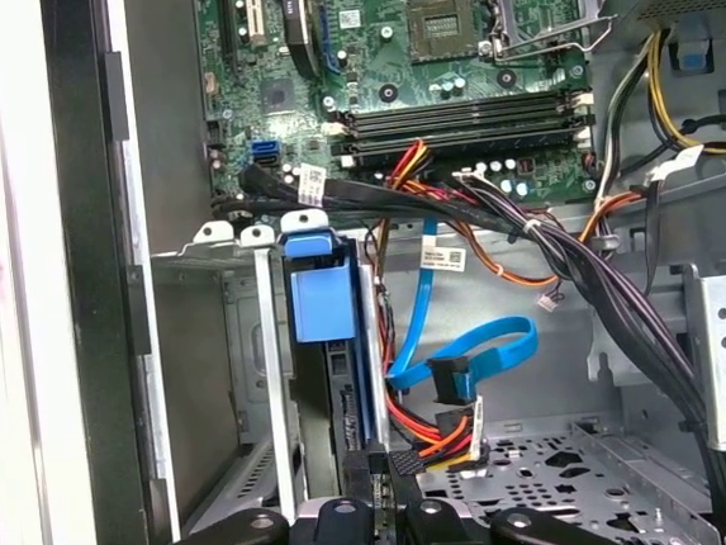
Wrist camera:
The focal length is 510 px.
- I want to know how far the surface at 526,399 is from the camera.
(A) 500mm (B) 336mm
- (B)
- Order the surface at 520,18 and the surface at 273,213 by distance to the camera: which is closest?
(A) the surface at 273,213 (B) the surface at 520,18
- (A)
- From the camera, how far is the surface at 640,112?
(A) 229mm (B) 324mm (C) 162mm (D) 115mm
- (B)
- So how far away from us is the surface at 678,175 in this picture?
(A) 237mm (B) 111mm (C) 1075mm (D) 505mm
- (A)
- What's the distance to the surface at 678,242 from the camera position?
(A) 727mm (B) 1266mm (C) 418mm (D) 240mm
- (D)
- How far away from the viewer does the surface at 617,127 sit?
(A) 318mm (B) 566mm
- (A)
